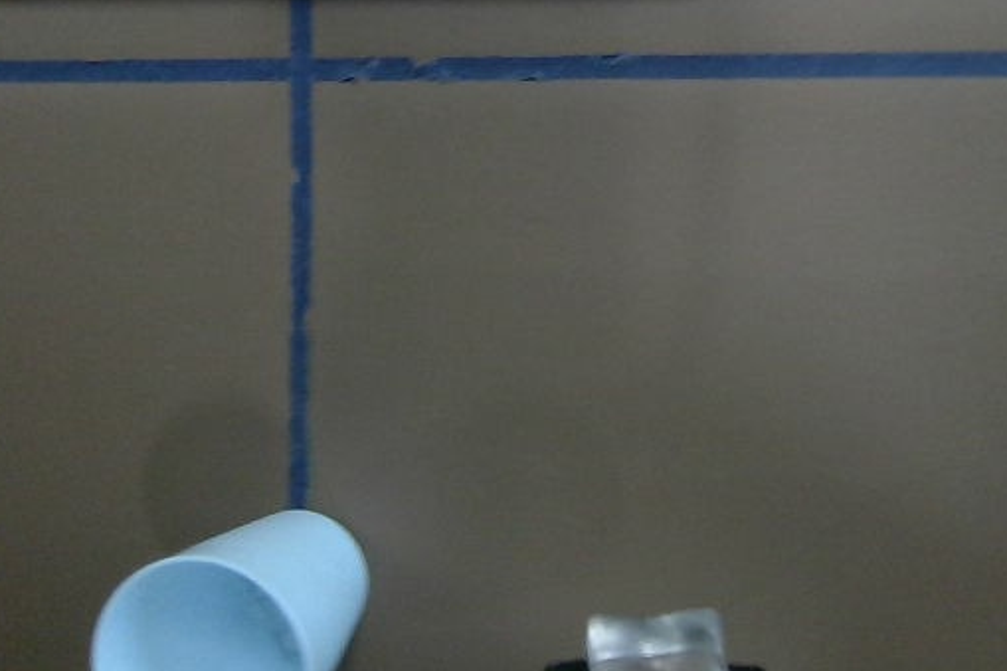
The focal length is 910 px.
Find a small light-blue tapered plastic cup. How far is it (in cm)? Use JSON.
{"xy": [244, 620], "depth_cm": 37.2}
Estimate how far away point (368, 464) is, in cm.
38.1
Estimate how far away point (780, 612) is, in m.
0.360
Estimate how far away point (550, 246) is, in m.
0.370
